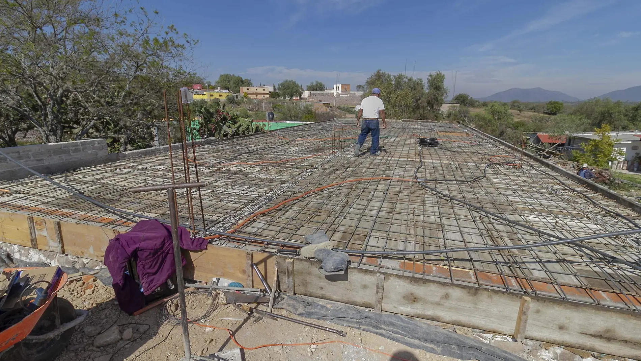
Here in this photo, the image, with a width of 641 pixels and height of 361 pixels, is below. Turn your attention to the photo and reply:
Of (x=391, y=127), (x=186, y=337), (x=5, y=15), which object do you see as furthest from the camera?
(x=391, y=127)

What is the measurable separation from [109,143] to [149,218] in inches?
257

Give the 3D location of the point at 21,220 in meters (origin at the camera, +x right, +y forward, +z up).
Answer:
(-3.10, 3.09, -0.42)

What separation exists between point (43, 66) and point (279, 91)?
55857mm

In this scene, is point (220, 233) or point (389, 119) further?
point (389, 119)

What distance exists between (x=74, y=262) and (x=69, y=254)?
0.10 meters

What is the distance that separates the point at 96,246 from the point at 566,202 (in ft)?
17.4

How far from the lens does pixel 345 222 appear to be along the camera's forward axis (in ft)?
10.2

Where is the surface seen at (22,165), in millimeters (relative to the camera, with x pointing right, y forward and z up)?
(-4070, 4074, 205)

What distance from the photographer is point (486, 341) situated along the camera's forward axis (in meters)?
2.09

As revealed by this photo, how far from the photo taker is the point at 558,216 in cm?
327

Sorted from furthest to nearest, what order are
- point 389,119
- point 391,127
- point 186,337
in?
point 389,119, point 391,127, point 186,337

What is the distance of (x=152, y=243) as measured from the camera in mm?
2406

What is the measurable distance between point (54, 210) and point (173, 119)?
22.5ft

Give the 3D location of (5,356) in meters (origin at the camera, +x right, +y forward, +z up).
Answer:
(-1.96, 1.85, -1.09)

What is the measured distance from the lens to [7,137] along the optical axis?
6.86 m

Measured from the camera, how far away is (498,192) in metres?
4.09

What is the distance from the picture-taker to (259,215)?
3.24m

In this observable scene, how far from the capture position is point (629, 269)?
2.33 m

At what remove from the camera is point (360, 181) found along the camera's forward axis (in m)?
4.53

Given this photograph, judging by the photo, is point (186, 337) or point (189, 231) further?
point (189, 231)

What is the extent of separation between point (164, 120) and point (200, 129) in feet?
4.39

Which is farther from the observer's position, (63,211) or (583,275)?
(63,211)
